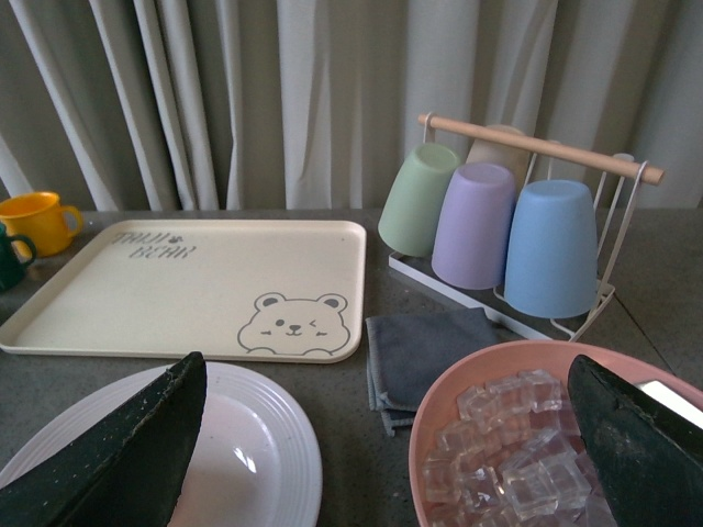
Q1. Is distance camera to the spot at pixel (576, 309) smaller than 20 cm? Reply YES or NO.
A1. NO

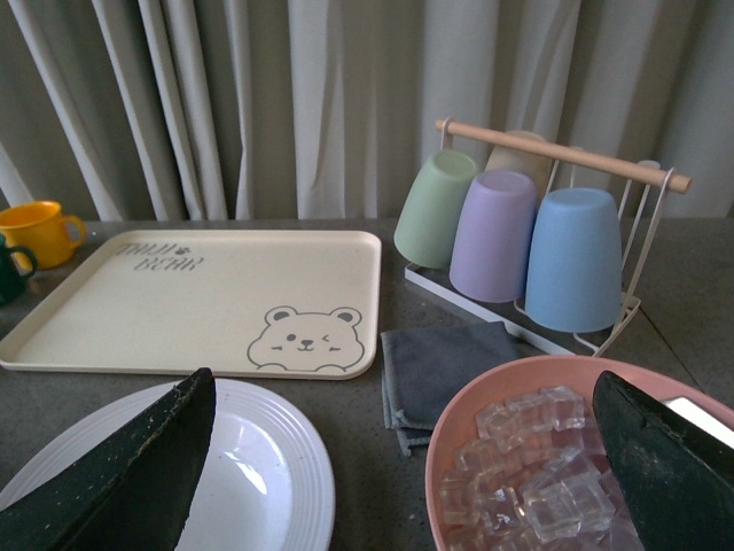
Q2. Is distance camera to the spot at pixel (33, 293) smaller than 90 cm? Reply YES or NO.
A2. YES

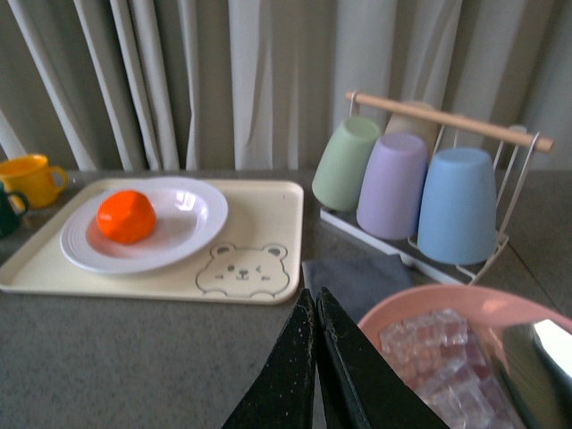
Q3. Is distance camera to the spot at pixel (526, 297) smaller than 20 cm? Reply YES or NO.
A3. NO

